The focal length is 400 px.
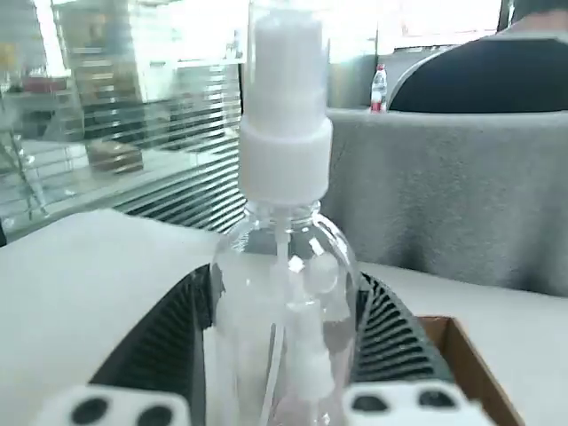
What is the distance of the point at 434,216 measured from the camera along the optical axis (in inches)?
18.56

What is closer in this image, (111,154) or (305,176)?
(305,176)

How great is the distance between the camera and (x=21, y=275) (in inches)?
20.74

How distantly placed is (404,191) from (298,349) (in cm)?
39.7

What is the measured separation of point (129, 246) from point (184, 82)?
22.98 inches

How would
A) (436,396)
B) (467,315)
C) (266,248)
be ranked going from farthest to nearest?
(467,315), (266,248), (436,396)

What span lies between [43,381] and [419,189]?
0.424 metres

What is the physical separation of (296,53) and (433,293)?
41.6 cm

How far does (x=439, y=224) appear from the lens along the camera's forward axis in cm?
47.1

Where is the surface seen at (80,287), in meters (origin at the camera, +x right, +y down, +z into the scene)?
(-0.258, 0.091, 0.492)

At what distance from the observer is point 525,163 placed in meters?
0.399

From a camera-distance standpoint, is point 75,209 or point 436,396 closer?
point 436,396

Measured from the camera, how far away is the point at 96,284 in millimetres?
499

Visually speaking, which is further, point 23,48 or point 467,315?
point 23,48

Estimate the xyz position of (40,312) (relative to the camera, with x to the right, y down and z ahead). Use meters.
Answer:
(-0.280, 0.111, 0.447)

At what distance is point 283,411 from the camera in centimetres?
12.0

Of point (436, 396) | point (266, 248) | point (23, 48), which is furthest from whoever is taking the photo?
point (23, 48)

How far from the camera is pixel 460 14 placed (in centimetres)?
197.5

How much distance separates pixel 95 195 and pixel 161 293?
1.549ft

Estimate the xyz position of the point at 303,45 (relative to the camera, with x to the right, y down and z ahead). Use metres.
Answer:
(0.003, -0.036, 0.085)

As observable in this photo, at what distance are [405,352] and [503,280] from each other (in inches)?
16.50

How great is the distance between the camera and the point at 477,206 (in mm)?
438

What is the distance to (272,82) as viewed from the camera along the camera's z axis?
8.8cm
